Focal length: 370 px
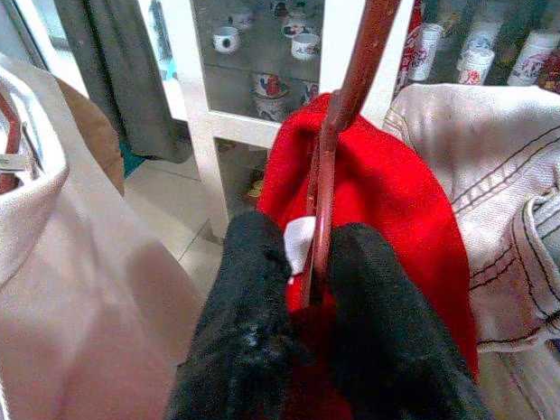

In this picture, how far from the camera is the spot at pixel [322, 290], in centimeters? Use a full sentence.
The estimated depth of the spot at pixel [322, 290] from the camera is 9.1 centimeters.
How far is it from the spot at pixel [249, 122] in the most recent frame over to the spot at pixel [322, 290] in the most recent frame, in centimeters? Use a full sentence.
As the crow flies, the spot at pixel [249, 122] in the most recent frame to the spot at pixel [322, 290] in the most recent frame is 69.8 centimeters.
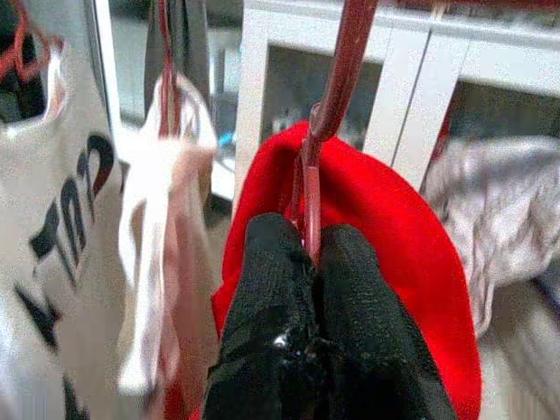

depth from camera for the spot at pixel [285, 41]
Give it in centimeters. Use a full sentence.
The z-distance from the camera to the spot at pixel [285, 41] is 72.9 centimeters.
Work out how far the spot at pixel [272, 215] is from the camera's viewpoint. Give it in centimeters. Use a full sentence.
The z-distance from the camera to the spot at pixel [272, 215] is 9.0 centimeters.
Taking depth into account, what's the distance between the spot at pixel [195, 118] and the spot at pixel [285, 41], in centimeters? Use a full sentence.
In the real scene, the spot at pixel [195, 118] and the spot at pixel [285, 41] are separated by 50.0 centimeters, point to point.
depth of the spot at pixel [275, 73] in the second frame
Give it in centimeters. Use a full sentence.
The spot at pixel [275, 73] in the second frame is at a depth of 79.9 centimeters.
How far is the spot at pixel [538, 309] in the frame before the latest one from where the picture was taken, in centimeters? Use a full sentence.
The spot at pixel [538, 309] in the frame before the latest one appears at a camera distance of 12.1 centimeters.
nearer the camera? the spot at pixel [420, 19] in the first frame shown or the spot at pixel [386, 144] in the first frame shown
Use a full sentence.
Out of the spot at pixel [420, 19] in the first frame shown and the spot at pixel [386, 144] in the first frame shown, closest to the camera is the spot at pixel [386, 144] in the first frame shown.
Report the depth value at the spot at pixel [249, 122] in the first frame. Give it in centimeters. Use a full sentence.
Along the camera's viewing axis, the spot at pixel [249, 122] in the first frame is 75.5 centimeters out.
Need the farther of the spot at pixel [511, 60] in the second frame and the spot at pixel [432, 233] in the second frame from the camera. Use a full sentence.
Between the spot at pixel [511, 60] in the second frame and the spot at pixel [432, 233] in the second frame, the one lying at greater depth is the spot at pixel [511, 60] in the second frame.
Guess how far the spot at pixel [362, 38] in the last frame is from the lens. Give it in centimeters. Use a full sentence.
Measured from the camera, the spot at pixel [362, 38] in the last frame is 6.3 centimeters away.
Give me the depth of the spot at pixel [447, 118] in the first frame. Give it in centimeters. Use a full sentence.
The depth of the spot at pixel [447, 118] in the first frame is 16.3 centimeters.
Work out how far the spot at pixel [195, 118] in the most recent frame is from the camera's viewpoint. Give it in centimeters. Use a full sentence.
The spot at pixel [195, 118] in the most recent frame sits 31.1 centimeters from the camera.
